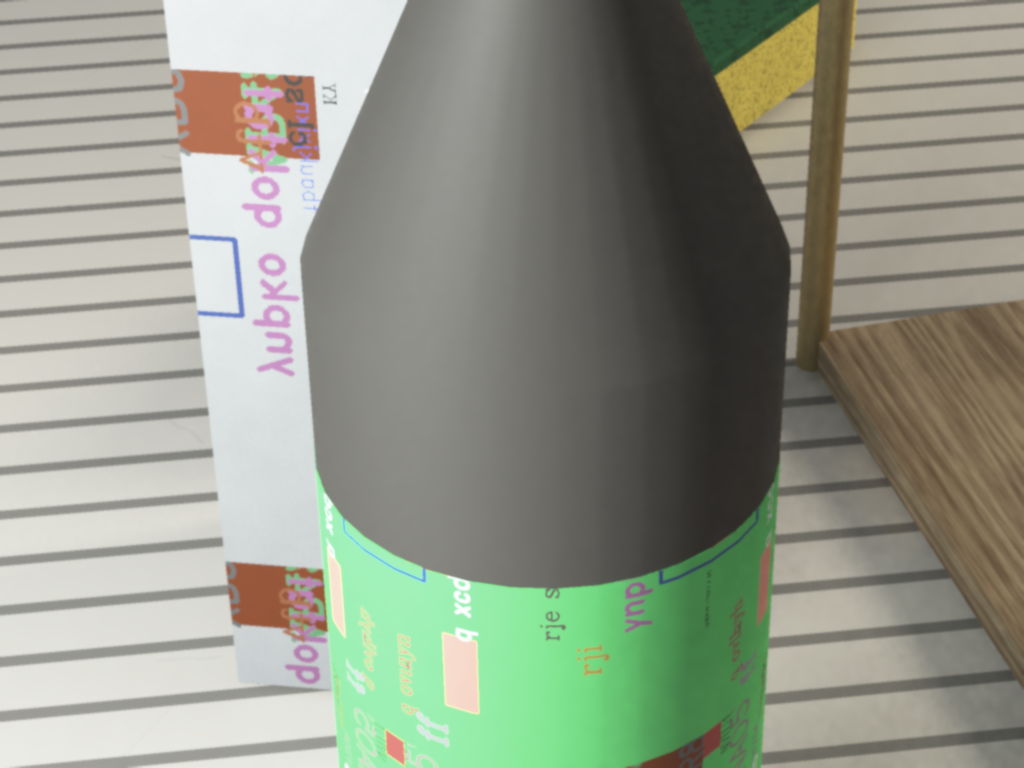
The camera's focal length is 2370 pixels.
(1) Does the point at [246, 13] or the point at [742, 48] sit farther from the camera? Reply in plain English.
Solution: The point at [742, 48], by depth.
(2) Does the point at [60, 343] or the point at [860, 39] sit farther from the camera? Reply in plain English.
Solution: The point at [860, 39], by depth.
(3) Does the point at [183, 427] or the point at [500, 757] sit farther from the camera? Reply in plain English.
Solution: The point at [183, 427], by depth.
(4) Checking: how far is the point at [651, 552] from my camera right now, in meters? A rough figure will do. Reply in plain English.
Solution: 0.36m.
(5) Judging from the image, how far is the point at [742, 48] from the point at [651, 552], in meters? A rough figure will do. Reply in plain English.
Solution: Estimated: 0.42m.
